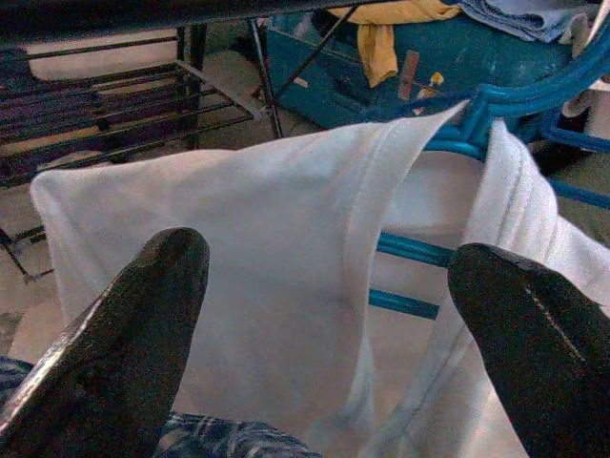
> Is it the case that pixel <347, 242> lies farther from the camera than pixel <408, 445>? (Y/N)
N
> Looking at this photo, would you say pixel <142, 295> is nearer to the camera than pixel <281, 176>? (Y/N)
Y
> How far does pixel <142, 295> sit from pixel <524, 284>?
~0.072 meters
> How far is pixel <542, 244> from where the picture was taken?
0.150 meters, roughly.
